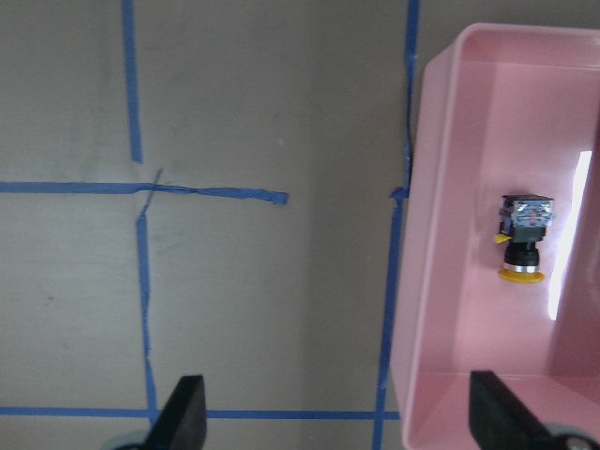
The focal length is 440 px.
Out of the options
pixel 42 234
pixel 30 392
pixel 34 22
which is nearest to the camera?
pixel 34 22

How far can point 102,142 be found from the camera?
1.262ft

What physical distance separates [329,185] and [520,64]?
0.625 feet

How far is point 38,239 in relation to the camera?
1.333 ft

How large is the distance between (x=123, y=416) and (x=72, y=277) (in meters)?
0.157

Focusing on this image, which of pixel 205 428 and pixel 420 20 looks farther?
pixel 420 20

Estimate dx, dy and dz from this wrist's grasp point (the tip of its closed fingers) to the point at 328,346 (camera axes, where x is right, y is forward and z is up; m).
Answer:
(0.015, 0.273, -0.062)

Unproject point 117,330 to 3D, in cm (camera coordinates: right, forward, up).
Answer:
(-18.1, 42.9, -10.3)

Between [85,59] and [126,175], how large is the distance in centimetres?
10.2

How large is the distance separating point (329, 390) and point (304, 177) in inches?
8.67

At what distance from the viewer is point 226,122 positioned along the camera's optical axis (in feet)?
1.250

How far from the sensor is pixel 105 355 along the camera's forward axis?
43.5 centimetres

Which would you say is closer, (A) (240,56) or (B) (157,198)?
(A) (240,56)

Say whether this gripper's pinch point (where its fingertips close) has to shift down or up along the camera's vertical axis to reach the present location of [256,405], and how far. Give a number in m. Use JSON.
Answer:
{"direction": "down", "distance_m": 0.127}

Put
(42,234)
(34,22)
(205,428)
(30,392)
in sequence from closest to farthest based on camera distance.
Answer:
1. (205,428)
2. (34,22)
3. (42,234)
4. (30,392)

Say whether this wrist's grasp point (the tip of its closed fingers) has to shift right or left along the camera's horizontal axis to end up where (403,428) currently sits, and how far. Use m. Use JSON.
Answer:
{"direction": "right", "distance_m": 0.068}

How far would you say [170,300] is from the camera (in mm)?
421

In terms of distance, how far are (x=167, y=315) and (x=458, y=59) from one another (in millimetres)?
336

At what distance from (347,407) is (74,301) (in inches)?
11.52

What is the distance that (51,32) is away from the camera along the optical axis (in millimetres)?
362

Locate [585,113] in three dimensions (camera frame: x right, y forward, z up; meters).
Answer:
(0.248, 0.378, 0.098)

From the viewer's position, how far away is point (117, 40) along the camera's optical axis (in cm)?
36.5

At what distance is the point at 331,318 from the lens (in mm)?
426

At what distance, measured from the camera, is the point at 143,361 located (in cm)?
43.7

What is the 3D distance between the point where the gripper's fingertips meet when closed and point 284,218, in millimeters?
252

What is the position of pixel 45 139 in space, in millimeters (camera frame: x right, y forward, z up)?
(-226, 384, 77)

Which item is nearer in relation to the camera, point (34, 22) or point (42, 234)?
point (34, 22)
